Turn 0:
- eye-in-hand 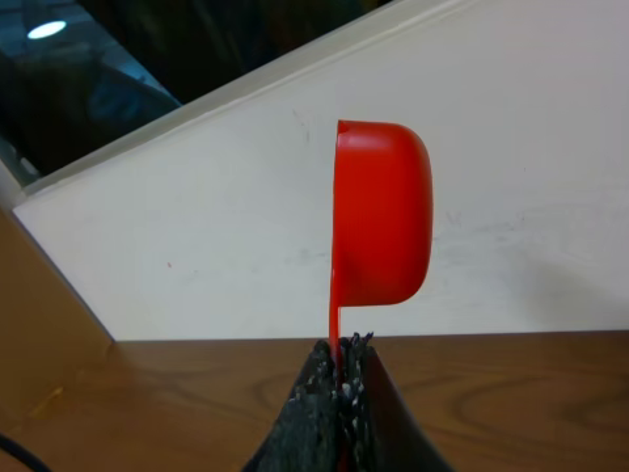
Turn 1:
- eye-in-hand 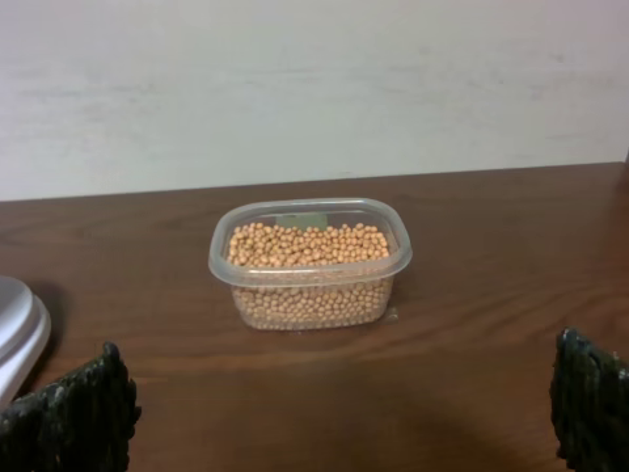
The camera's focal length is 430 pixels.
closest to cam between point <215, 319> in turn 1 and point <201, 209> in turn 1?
Point <215, 319> in turn 1
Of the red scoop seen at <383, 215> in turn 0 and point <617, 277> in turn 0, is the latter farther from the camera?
Yes
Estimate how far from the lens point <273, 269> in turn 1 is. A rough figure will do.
Around 309 mm
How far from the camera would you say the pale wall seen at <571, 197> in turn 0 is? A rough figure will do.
Around 384 mm
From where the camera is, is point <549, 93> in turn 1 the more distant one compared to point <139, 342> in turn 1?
Yes
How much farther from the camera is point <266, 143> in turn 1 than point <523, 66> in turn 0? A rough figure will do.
251 mm
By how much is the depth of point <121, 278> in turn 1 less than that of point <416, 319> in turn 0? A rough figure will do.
110 mm
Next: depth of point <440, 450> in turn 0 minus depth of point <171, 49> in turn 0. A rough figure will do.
Around -359 mm
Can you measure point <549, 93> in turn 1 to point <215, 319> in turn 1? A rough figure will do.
Around 562 mm
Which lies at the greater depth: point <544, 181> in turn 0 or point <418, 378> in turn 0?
Point <418, 378> in turn 0
